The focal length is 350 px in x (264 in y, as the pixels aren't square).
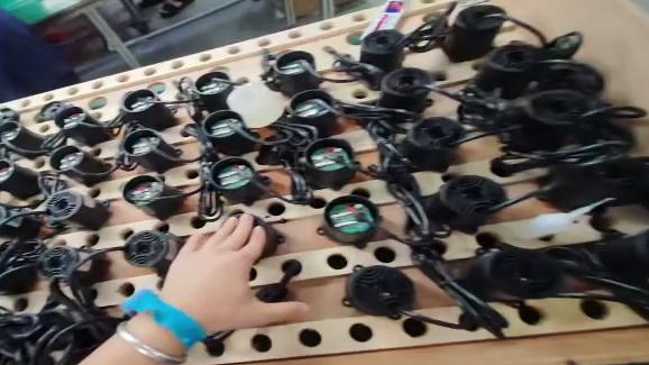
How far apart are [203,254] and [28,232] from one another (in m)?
0.40

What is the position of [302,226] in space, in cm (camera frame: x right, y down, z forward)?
(-3.2, 7.4, 44.8)

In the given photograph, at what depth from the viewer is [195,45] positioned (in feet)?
5.93

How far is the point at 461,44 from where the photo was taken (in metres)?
0.56

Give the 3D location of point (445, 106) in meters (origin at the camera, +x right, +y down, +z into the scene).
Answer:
(0.143, -0.127, 0.517)

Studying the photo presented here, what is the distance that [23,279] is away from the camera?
40.9 cm

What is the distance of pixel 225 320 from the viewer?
260mm

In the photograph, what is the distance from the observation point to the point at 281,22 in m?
1.75

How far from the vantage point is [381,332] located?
383mm

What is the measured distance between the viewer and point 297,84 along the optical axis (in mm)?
523

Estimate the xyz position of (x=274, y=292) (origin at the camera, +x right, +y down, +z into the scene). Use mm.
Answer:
(-59, 167, 394)

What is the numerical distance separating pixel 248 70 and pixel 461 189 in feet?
1.34

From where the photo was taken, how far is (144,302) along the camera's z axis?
0.24m

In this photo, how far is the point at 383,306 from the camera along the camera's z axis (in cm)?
33.2
